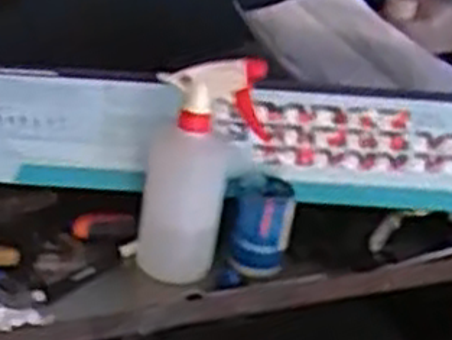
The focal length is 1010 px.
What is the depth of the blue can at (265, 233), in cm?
97.7
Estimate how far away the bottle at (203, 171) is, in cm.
95.4
